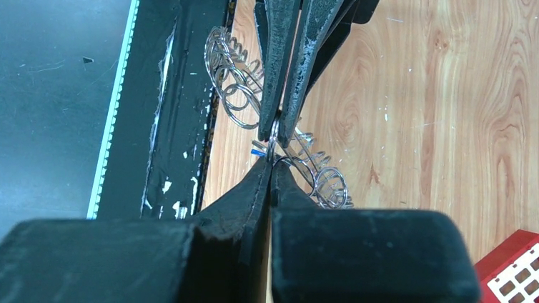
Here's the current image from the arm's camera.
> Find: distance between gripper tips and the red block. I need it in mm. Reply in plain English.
The straight-line distance between the gripper tips and the red block is 340 millimeters.
